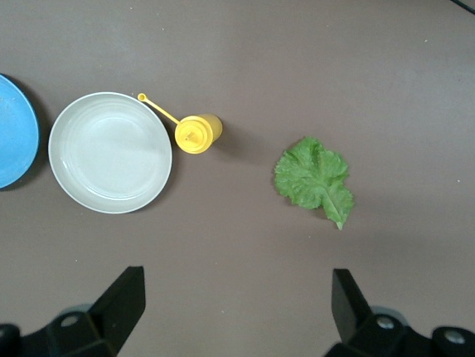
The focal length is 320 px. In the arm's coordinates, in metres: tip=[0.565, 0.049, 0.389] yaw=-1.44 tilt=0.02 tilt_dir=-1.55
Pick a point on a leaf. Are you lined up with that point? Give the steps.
Leaf: at (311, 172)
Where the gripper would land: (248, 166)
Error right in the picture ≈ 0.107 m
Error up in the picture ≈ -0.009 m
Picture right, in the arm's axes = (cos(yaw), sin(yaw)) = (cos(-1.44), sin(-1.44)) = (0.130, -0.991)
Picture up, in the arm's axes = (-sin(yaw), cos(yaw)) = (0.991, 0.130)
Move = error right * picture right + error up * picture up = 0.107 * (0.130, -0.991) + (-0.009) * (0.991, 0.130) = (0.005, -0.107) m
New position = tip + move = (0.565, 0.049) + (0.005, -0.107) = (0.570, -0.058) m
Distance to move = sqrt(0.005^2 + (-0.107)^2) = 0.107 m
Lined up (within 0.02 m)? 0.107 >= 0.02, so no
